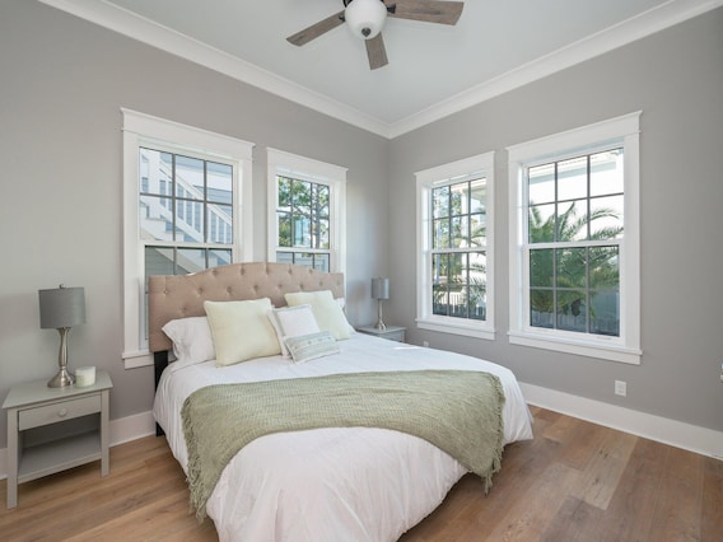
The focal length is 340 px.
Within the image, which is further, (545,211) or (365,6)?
(545,211)

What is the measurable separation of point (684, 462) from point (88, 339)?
13.4 ft

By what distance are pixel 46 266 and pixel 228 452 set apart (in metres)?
1.88

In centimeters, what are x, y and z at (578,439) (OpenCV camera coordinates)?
(160, 125, 252)

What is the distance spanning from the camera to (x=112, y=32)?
2.45m

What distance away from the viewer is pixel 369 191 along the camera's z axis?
4.25 meters

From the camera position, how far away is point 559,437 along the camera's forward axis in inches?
101

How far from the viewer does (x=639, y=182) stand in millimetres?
2593

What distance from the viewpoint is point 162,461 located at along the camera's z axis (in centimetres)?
223

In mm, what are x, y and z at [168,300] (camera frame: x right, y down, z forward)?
(-1481, 229, 2588)

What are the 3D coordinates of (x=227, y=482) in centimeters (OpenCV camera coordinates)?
(-54, 85, 136)

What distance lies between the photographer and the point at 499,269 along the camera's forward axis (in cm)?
341

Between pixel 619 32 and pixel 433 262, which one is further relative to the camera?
pixel 433 262

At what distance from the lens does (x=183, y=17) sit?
2.49 metres

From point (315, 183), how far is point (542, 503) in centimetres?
331

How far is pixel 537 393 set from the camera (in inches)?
123

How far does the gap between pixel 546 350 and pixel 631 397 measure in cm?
66

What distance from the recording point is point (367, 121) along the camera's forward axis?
4133mm

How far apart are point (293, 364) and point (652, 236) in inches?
111

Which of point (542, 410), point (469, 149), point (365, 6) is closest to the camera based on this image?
point (365, 6)

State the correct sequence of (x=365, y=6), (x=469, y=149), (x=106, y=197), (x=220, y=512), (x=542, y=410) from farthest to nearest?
(x=469, y=149), (x=542, y=410), (x=106, y=197), (x=365, y=6), (x=220, y=512)

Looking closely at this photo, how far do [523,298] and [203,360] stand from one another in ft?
9.46
